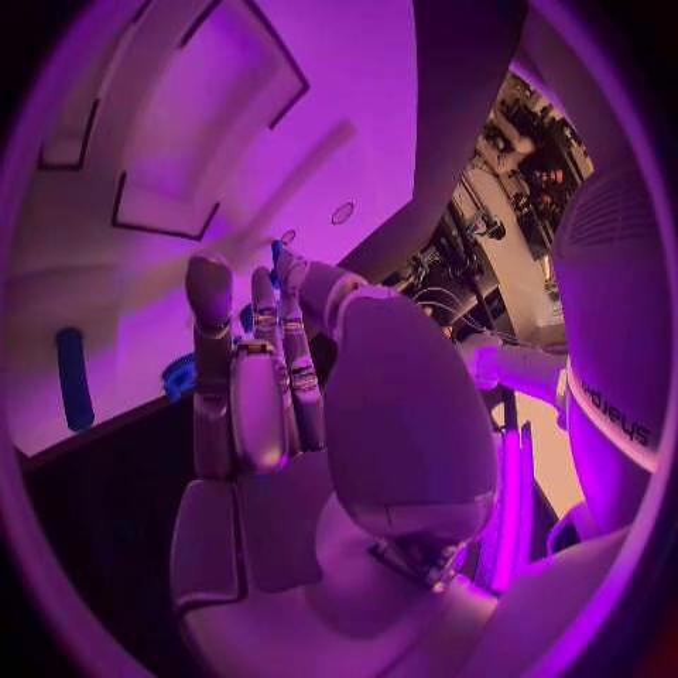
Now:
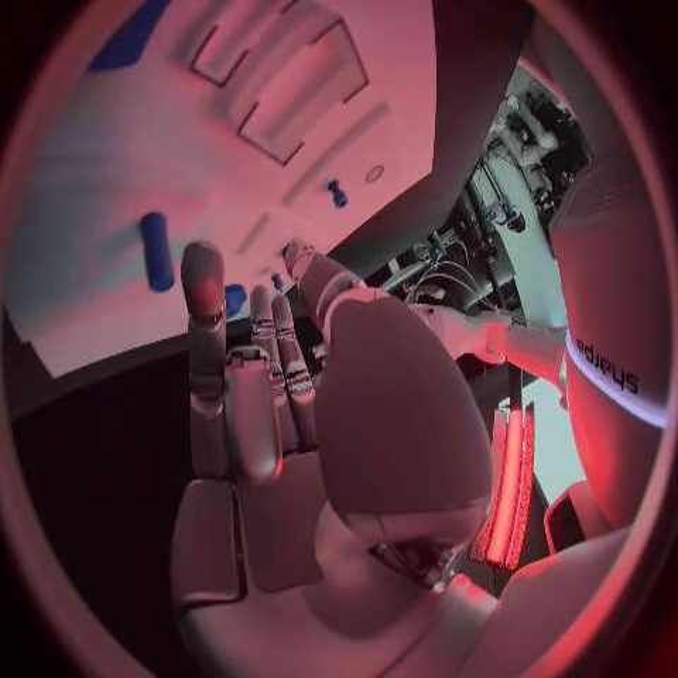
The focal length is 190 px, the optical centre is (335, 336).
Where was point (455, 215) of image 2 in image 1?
[437, 234]
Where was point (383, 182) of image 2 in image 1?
[354, 221]
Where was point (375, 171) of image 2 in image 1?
[342, 210]
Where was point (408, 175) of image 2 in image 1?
[385, 207]
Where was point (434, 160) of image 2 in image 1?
[415, 186]
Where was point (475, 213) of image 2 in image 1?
[456, 228]
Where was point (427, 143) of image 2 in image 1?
[406, 167]
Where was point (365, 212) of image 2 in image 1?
[336, 255]
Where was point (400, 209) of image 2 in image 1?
[378, 243]
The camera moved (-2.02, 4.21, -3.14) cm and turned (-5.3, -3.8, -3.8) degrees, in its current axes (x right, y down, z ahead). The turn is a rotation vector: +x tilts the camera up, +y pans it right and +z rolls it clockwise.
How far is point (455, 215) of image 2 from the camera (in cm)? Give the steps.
In image 1: (437, 234)
Lens distortion: too large to triangulate
Depth ≈ 52.7 cm
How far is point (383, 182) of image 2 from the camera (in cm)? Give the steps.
In image 1: (354, 221)
Lens distortion: too large to triangulate
Depth ≈ 20.1 cm
